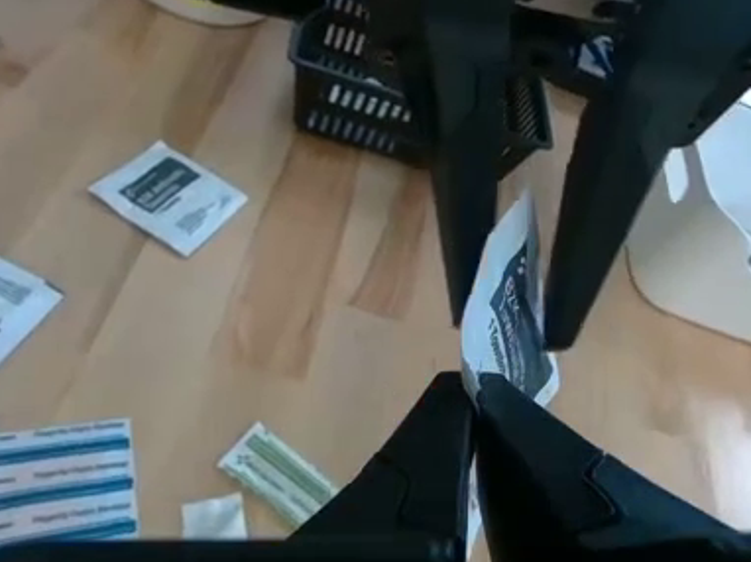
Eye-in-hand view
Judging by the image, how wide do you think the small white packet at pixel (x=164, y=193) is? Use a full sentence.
Edge to edge, the small white packet at pixel (x=164, y=193) spans 5.6 cm.
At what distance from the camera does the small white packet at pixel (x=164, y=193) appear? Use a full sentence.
The small white packet at pixel (x=164, y=193) sits 30.9 cm from the camera.
